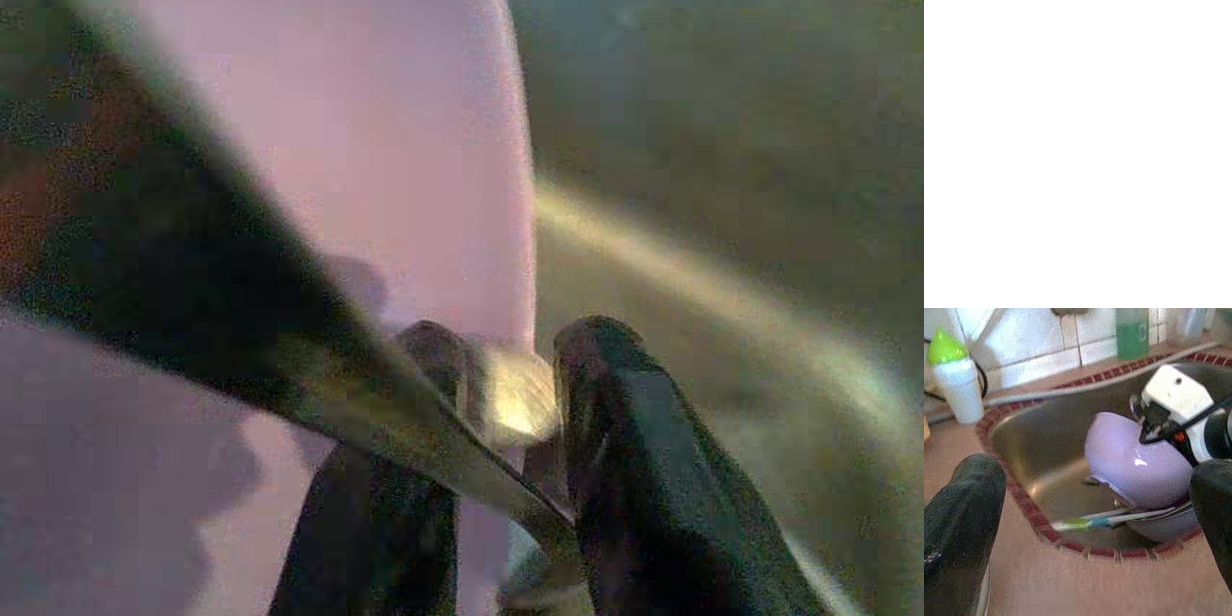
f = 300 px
<question>The lilac plastic bowl at column 1135, row 460 is how far from the camera? Use inches. Return JSON.</question>
<answer>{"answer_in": 11.1}</answer>
<question>Work out how far the surface at column 983, row 431 is from the camera's viewpoint. Use inches. Return JSON.</question>
<answer>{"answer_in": 14.6}</answer>
<question>Tell me if the surface at column 1144, row 399 is farther away than the surface at column 949, row 449. Return JSON.</question>
<answer>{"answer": false}</answer>
<question>Could you check if the surface at column 924, row 432 is closer to the camera than 5 inches? Return JSON.</question>
<answer>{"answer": false}</answer>
<question>At what distance from the camera does the surface at column 1208, row 583 appear? Use inches. Return JSON.</question>
<answer>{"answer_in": 6.6}</answer>
<question>What's the distance to the surface at column 1104, row 444 from the camera position? Use inches. Return JSON.</question>
<answer>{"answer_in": 11.7}</answer>
<question>What's the spatial distance between the lilac plastic bowl at column 1135, row 460 and the surface at column 1144, row 399? Use inches. Return JSON.</question>
<answer>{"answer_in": 2.4}</answer>
<question>How far would I have to move to get from the surface at column 1208, row 583 to the surface at column 983, row 431 in a straight line? Use inches. Return JSON.</question>
<answer>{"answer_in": 11.9}</answer>
